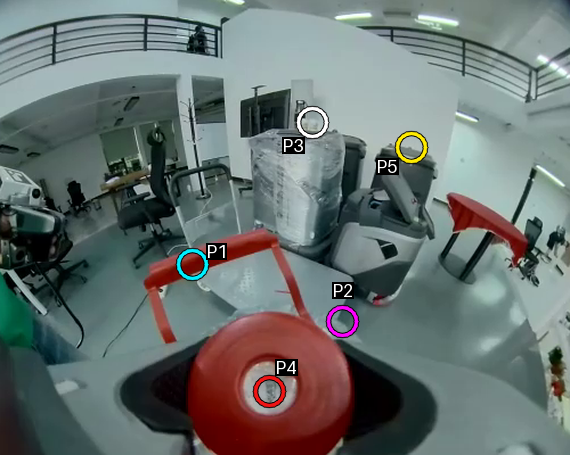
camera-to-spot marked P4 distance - 0.06m.
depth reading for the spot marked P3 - 1.23m.
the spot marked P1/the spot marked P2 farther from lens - The spot marked P2.
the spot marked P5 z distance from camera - 1.84m.
